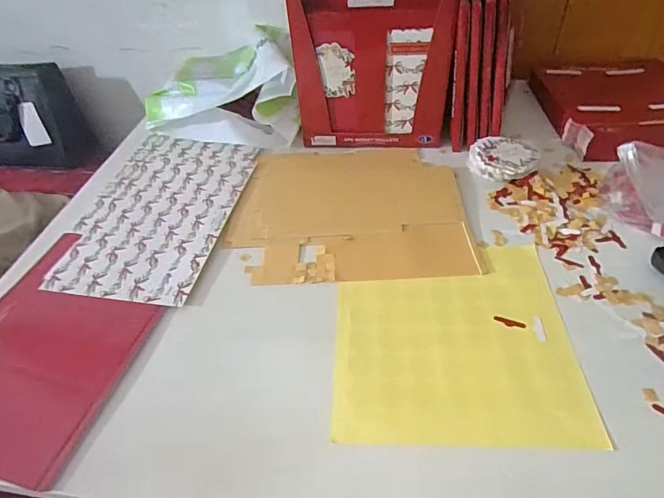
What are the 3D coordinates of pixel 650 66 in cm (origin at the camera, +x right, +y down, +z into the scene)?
(53.0, -30.4, 72.0)

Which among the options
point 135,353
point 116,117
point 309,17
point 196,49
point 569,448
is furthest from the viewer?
point 116,117

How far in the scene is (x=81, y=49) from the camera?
87.9 centimetres

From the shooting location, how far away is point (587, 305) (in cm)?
42.6

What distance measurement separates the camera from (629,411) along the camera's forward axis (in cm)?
35.0

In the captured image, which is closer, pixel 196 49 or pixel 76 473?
pixel 76 473

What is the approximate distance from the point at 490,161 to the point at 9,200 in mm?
800

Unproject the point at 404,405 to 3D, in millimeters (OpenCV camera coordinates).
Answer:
(62, 134, 370)

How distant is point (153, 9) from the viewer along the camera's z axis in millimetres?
820

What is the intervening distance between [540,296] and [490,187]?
0.181 m

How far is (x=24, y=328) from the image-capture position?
45.1 centimetres

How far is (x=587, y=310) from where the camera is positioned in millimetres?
421

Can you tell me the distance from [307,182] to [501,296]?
11.42 inches

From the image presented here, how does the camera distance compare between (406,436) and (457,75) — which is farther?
(457,75)

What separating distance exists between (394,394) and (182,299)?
240 millimetres

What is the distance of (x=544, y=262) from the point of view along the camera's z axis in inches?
18.43

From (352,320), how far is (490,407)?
14.3 cm

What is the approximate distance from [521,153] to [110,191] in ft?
1.811

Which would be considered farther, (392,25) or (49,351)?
(392,25)

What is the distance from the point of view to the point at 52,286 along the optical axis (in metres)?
0.480

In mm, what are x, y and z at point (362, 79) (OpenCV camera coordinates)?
(40, -224, 574)

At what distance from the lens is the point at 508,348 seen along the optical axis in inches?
15.71

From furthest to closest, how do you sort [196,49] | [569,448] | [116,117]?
[116,117] → [196,49] → [569,448]
